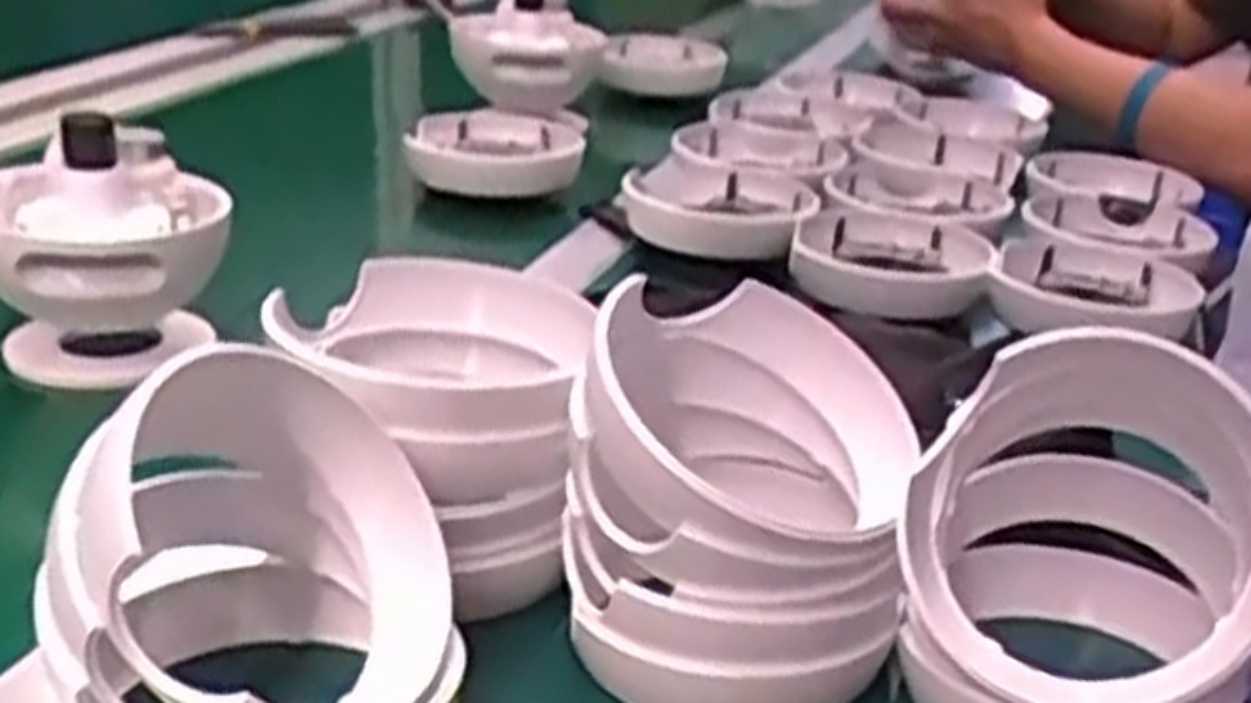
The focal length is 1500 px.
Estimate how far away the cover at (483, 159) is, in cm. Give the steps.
Edges: (402, 149), (586, 149)
Actual span ≈ 12.5 cm
Span in the image = 586 − 402 = 184 px
Depth = focal length × actual span / span in the image = 1500 × 12.5 / 184 = 101.9 cm
